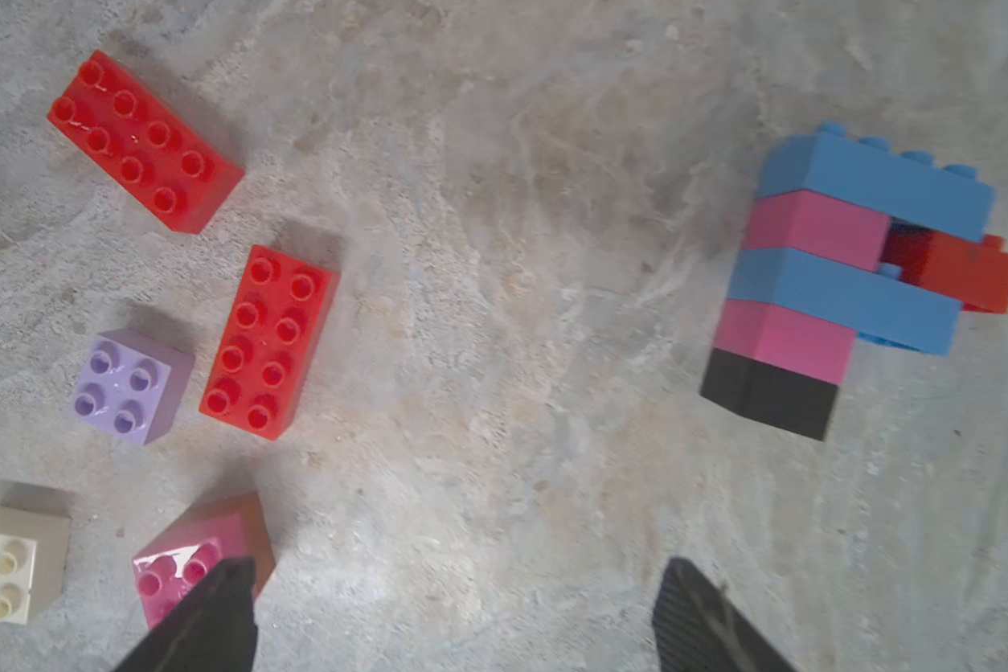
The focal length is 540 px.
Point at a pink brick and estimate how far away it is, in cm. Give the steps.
Position in the image: (808, 221)
Edges: (812, 253), (822, 195)
Span in the image = √((822 − 812)² + (253 − 195)²) = 59 px
Actual span ≈ 1.9 cm
Depth = focal length × actual span ÷ span in the image = 540 × 1.9 ÷ 59 = 17.4 cm
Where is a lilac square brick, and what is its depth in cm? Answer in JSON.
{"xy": [133, 379], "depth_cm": 20.4}
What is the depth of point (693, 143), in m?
0.219
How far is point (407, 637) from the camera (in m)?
0.225
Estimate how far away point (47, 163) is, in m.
0.225
